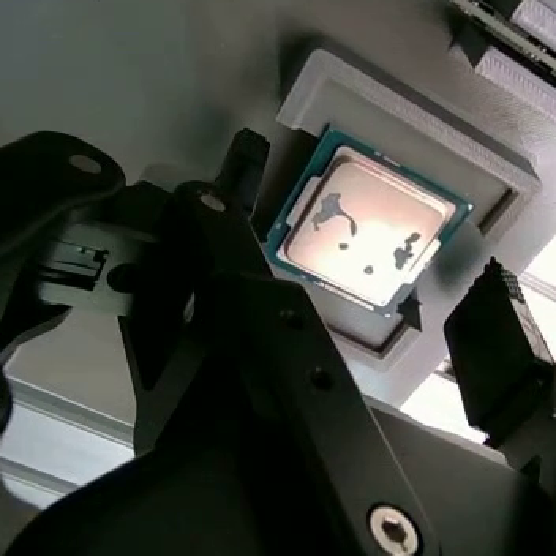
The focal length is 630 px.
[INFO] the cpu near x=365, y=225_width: 3.6 centimeters
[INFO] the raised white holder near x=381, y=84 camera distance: 12.9 centimeters
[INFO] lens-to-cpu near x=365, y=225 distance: 14.2 centimeters
